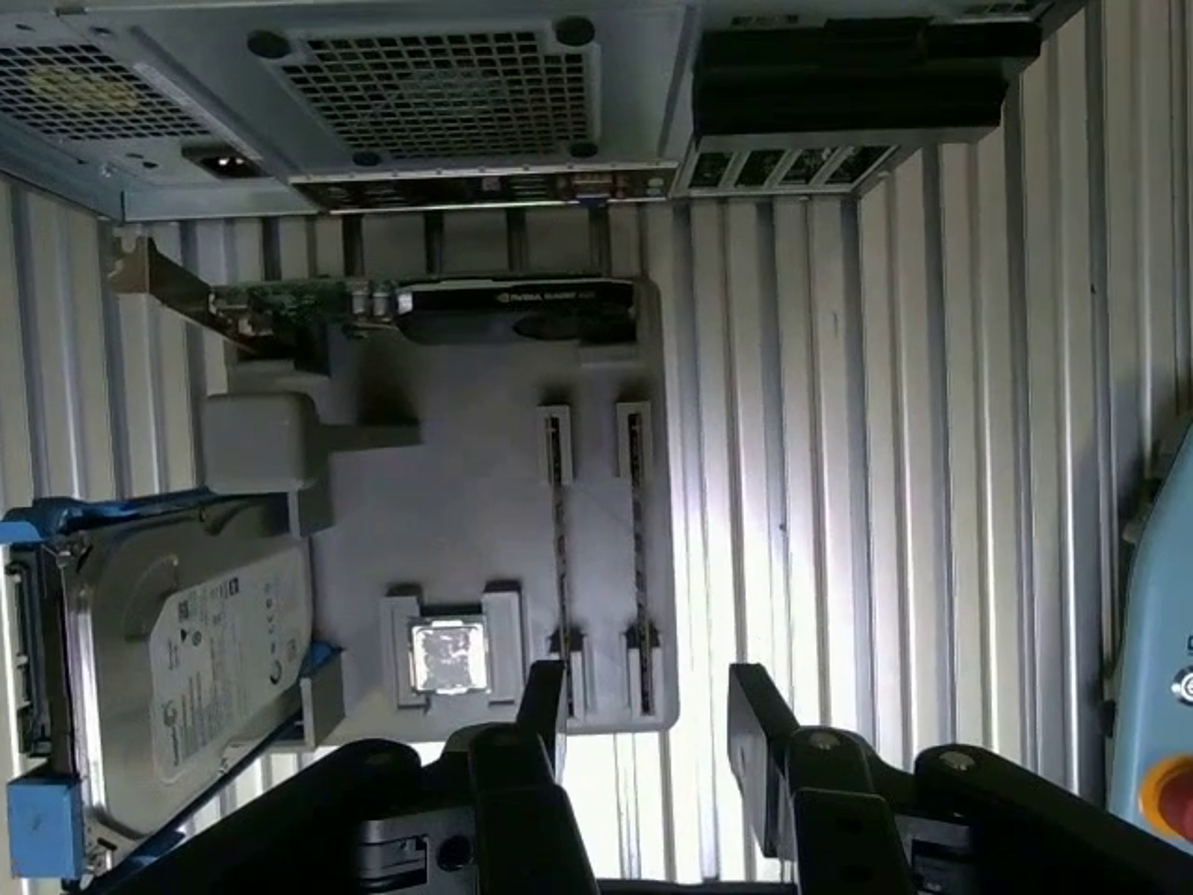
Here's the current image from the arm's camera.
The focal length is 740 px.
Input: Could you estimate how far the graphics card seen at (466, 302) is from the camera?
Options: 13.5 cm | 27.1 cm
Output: 27.1 cm
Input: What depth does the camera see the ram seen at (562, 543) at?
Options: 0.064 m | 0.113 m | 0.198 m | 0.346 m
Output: 0.346 m
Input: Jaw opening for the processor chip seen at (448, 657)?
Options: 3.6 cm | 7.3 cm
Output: 3.6 cm
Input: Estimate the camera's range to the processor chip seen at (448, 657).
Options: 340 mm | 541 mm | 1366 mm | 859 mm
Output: 340 mm
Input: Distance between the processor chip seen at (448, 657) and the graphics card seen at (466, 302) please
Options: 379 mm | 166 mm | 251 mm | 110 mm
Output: 166 mm
